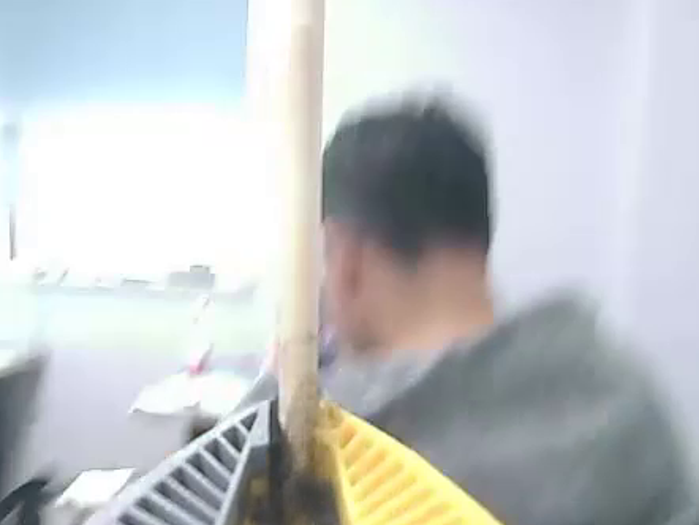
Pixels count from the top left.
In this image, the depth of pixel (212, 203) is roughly 2.17 m.
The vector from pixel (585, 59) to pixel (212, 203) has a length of 1.11 m.
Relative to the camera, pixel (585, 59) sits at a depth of 1.91 m.
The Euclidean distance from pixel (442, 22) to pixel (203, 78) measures 0.72 m.
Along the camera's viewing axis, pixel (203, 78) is 2.17 m out.
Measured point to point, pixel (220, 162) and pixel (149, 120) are 0.26 m apart.
